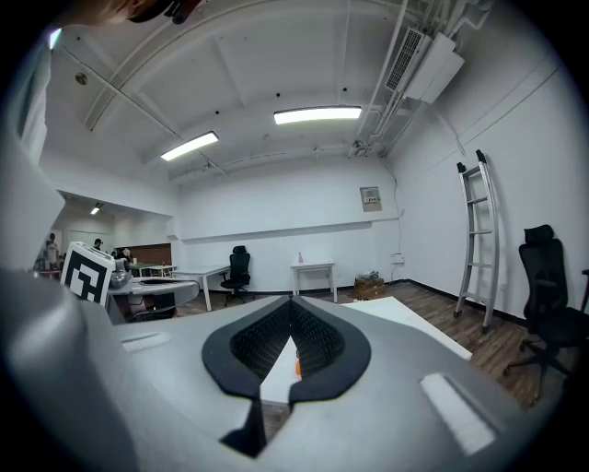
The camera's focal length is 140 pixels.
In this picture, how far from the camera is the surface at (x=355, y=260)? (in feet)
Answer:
8.5 ft
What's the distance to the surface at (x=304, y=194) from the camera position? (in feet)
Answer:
8.9 ft
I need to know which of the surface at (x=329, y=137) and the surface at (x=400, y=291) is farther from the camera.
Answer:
the surface at (x=329, y=137)
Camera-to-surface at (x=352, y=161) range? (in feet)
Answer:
8.7 ft
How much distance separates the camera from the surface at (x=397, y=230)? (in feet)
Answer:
8.1 ft
